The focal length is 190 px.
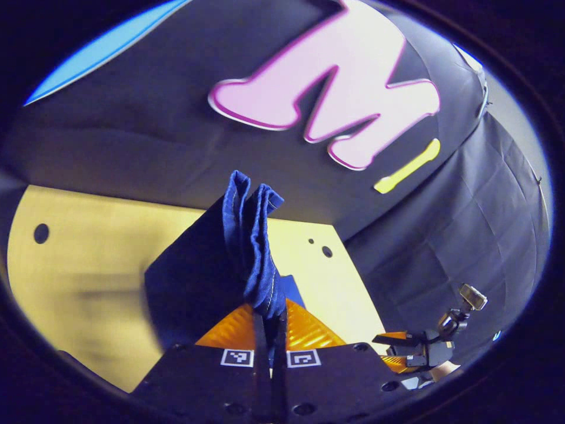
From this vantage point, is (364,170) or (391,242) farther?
(391,242)

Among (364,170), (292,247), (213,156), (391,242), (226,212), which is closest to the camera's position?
(226,212)

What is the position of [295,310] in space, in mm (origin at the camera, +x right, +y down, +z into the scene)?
(10, 77, 114)

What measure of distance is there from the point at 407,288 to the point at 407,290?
0.01 meters

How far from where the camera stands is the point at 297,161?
1.095ft

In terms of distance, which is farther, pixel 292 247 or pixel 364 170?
pixel 292 247

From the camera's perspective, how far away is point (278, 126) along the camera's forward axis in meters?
0.24

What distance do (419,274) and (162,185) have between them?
1.22 metres

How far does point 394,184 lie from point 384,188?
0.04 m

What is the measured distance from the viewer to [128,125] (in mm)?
149

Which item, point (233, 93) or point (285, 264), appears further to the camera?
point (285, 264)

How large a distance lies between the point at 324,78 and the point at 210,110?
151 mm

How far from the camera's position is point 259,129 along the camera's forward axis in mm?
238

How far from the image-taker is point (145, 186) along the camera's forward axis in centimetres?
27.3

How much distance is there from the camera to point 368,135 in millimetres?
309

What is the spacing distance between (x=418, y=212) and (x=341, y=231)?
1.474 ft

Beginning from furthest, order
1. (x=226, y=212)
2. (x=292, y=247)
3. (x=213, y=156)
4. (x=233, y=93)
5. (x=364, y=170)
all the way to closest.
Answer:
(x=292, y=247) → (x=364, y=170) → (x=213, y=156) → (x=233, y=93) → (x=226, y=212)

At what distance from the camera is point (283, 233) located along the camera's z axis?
0.64 meters

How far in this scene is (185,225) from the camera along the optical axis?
42.8 centimetres

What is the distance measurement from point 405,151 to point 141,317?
73.2cm

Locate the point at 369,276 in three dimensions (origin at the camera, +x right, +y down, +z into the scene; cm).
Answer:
(54.3, 44.3, 100.9)

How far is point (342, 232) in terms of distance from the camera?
0.99m

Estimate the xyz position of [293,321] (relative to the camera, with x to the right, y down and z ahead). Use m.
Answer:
(0.008, 0.077, 0.099)
